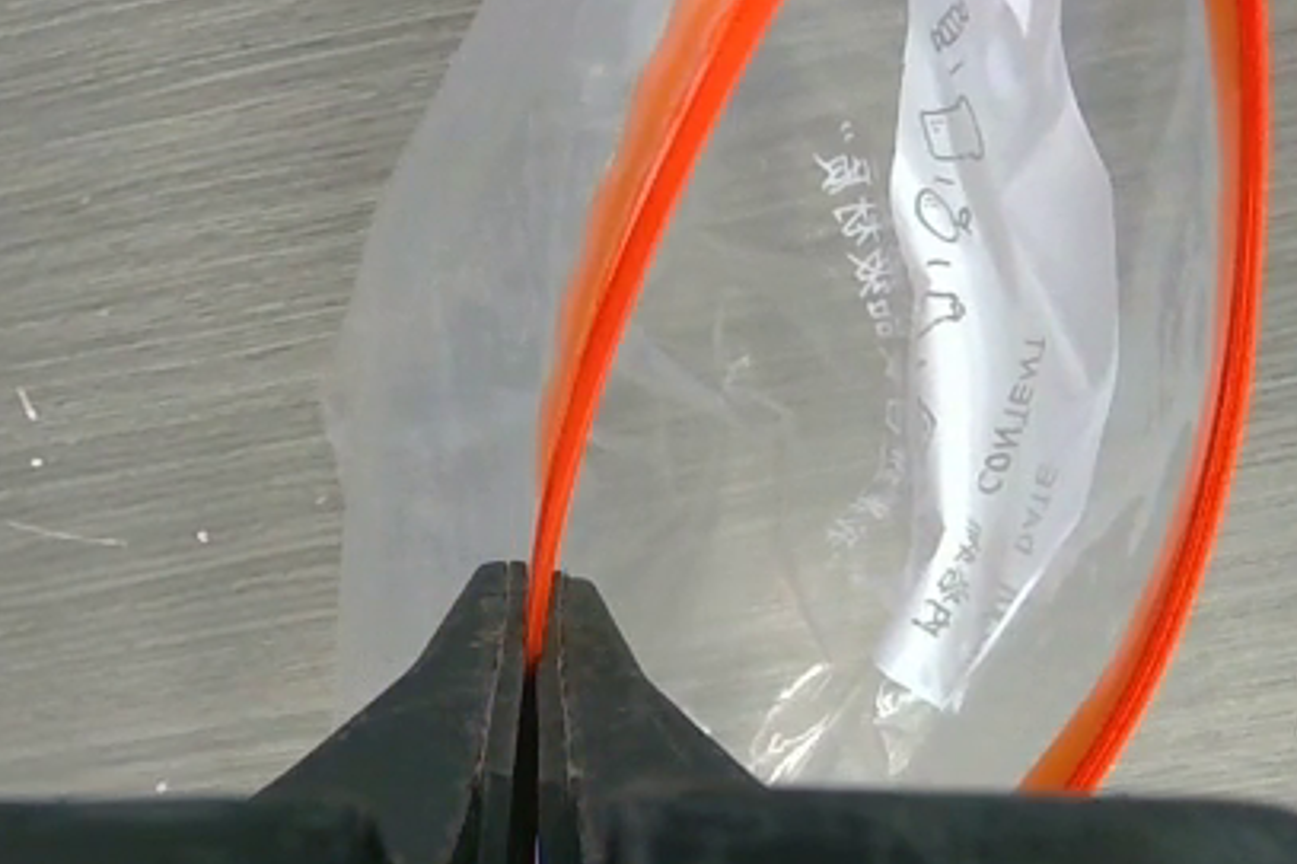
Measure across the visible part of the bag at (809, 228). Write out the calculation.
Real size ~ 24.3 cm
Opposite edges: (377, 220), (1260, 237)
Size in the image = sqrt((1260 - 377)**2 + (237 - 220)**2) = 883 px
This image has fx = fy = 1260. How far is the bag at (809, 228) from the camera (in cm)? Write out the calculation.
Depth = focal length * real size / size in the image = 1260 * 24.3 / 883 = 34.7 cm
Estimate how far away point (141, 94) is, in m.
0.370
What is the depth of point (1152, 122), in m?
0.343
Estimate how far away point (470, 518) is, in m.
0.350
